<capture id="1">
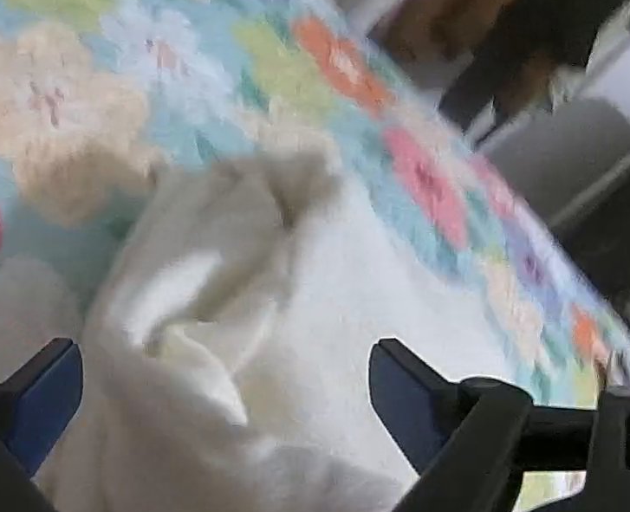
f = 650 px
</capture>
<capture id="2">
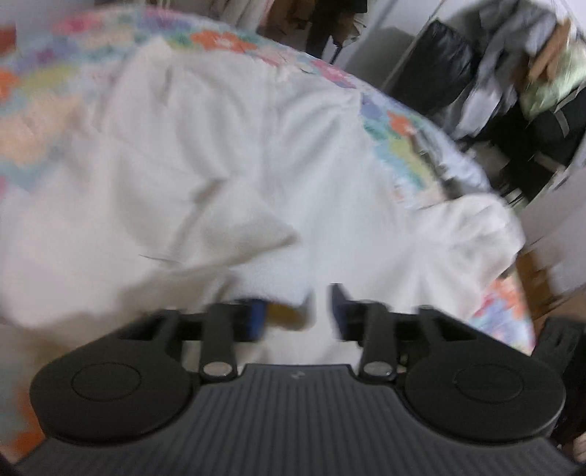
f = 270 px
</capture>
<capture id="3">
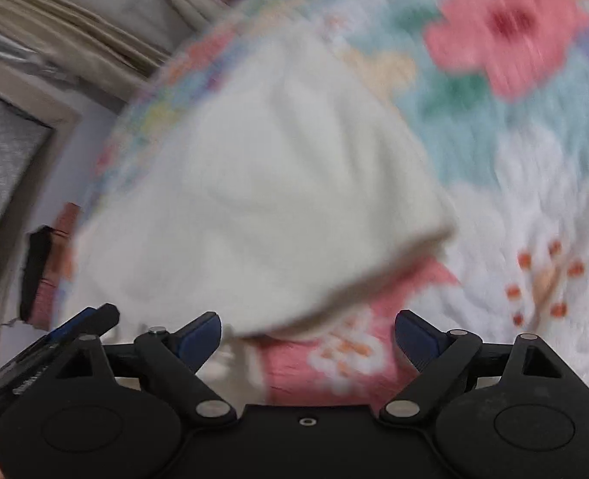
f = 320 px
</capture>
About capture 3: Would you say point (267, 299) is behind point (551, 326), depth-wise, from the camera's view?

yes

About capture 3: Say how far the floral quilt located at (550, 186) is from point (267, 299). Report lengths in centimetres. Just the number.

17.6

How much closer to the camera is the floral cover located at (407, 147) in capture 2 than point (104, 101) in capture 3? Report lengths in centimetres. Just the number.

74.8

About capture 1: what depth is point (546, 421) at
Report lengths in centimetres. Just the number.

9.7

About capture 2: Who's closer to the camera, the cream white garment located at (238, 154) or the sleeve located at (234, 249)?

sleeve

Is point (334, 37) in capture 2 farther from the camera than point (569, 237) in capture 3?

yes

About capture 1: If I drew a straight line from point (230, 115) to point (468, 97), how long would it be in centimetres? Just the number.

85.4

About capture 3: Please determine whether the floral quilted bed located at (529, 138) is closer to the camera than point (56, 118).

yes

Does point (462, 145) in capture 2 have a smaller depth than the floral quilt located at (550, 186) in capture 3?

no

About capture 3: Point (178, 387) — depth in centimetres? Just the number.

6.4

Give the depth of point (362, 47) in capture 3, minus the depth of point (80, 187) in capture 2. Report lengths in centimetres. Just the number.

7.7

